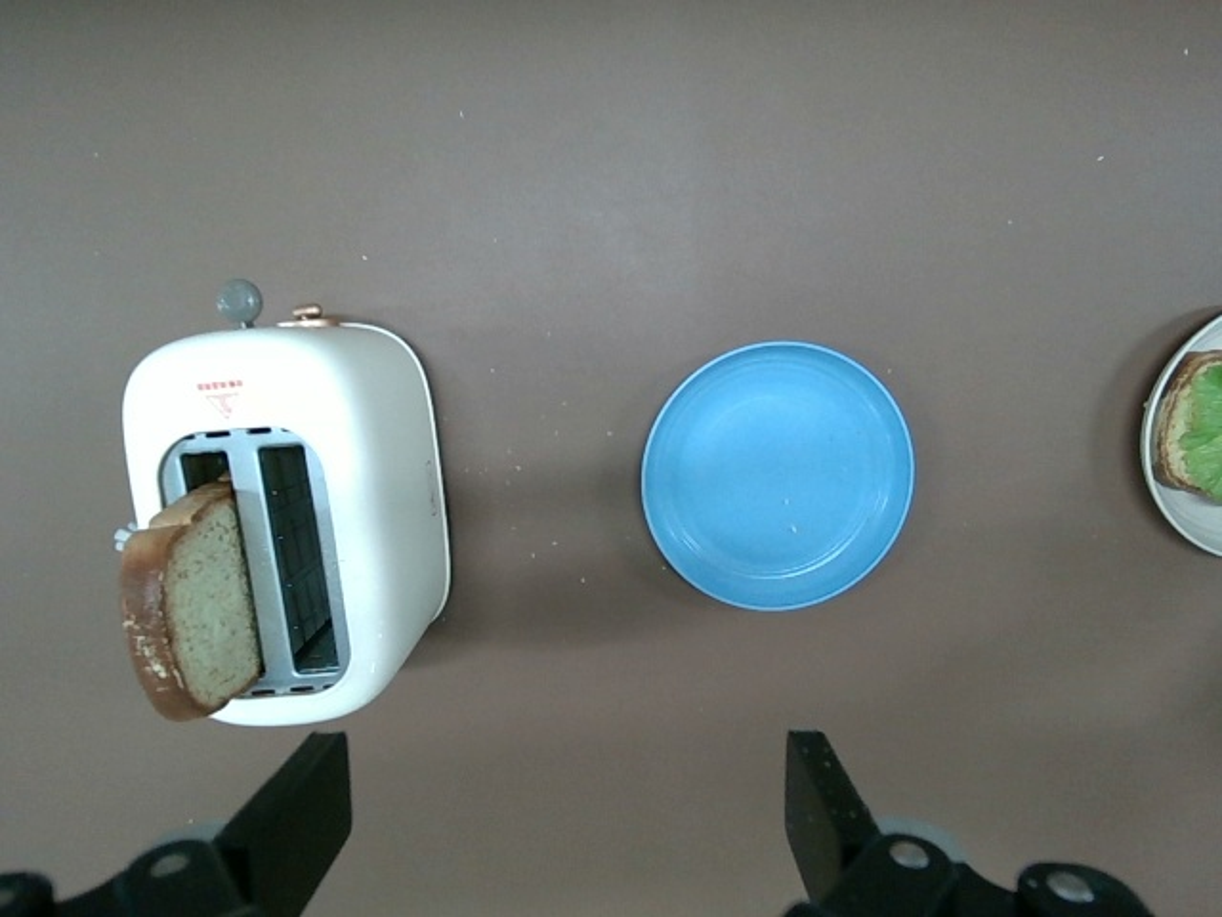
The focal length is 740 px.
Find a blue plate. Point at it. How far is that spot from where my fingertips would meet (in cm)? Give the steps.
Where the fingertips would meet: at (571, 747), depth ≈ 16.4 cm
Blue plate: at (778, 476), depth ≈ 55.3 cm
Ahead = object depth − fingertip depth = 55.3 − 16.4 = 38.9 cm
Right of the fingertips ≈ 13.0 cm
Down from the fingertips ≈ -5.6 cm
Straight-line distance = √(ahead² + right² + down²) = √(38.9² + 13.0² + (-5.6)²) = 41.4 cm
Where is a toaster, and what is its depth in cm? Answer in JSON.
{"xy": [365, 501], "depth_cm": 40.3}
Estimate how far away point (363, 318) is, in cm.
53.5
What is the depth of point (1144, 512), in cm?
56.8
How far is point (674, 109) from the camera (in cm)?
51.4
